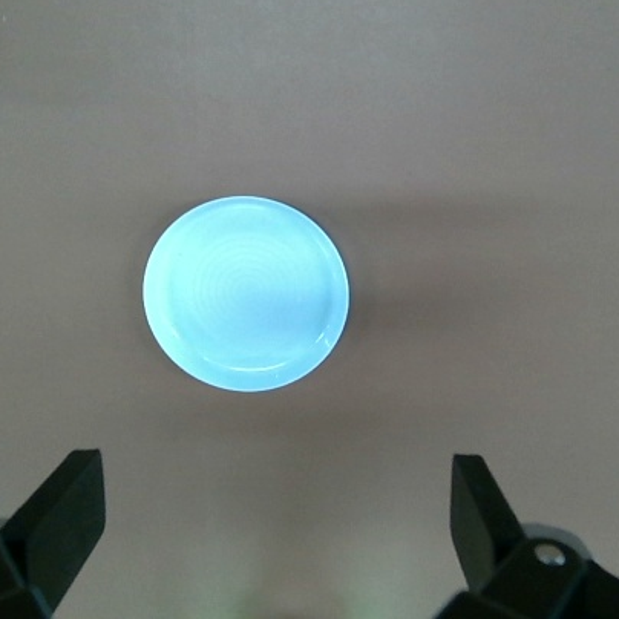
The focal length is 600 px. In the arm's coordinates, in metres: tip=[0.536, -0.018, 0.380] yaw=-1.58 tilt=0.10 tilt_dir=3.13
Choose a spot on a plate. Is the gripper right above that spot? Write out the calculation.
Plate: pixel (245, 285)
Going straight down, the gripper lands at: (306, 229)
Gap right in the picture ~ -0.057 m
Gap up in the picture ~ -0.053 m
Picture right, in the arm's axes = (cos(yaw), sin(yaw)) = (cos(-1.58), sin(-1.58)) = (-0.009, -1.000)
Picture up, in the arm's axes = (-sin(yaw), cos(yaw)) = (1.000, -0.009)
Move = gap right * picture right + gap up * picture up = -0.057 * (-0.009, -1.000) + (-0.053) * (1.000, -0.009) = (-0.052, 0.057) m
Goal = tip + move = (0.536, -0.018) + (-0.052, 0.057) = (0.484, 0.039) m
Length of the move = sqrt((-0.052)**2 + 0.057**2) = 0.077 m
Lined up (within 0.02 m)? 0.077 >= 0.02, so no
